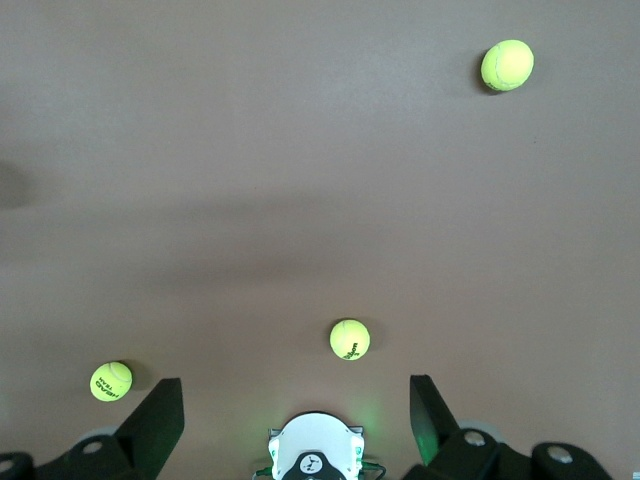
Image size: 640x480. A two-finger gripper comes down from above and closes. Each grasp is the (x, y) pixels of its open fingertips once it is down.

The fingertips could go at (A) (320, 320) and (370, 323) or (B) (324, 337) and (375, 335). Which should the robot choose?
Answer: B

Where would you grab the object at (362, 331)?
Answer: [[325, 339], [374, 336]]

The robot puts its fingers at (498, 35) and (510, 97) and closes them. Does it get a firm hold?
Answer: Yes

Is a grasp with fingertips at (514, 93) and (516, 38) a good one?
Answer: Yes

